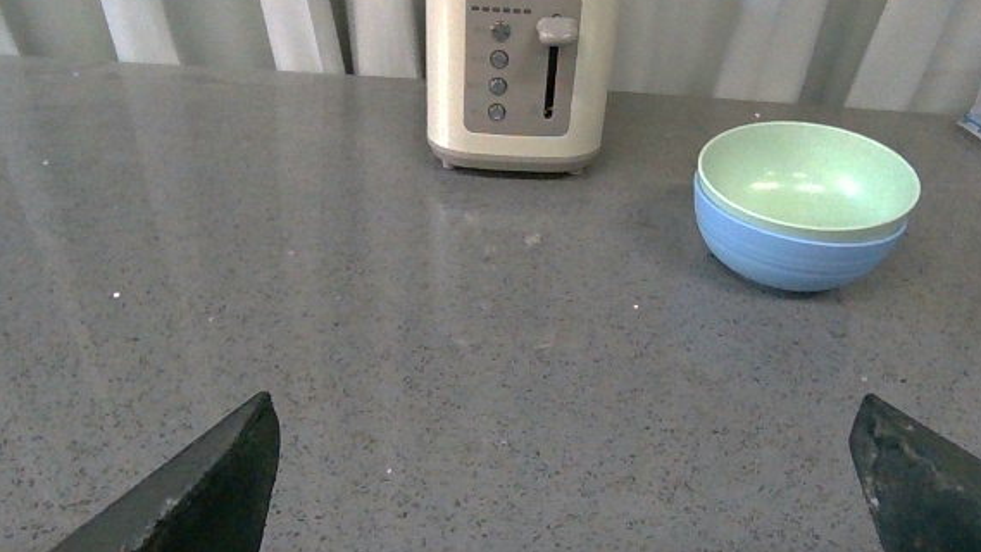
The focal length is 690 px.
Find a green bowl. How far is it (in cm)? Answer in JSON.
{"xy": [814, 181], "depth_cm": 49.9}
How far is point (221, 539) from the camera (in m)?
0.08
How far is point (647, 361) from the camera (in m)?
0.39
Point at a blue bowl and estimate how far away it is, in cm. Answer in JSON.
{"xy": [799, 264], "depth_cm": 41.0}
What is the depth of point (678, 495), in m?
0.31
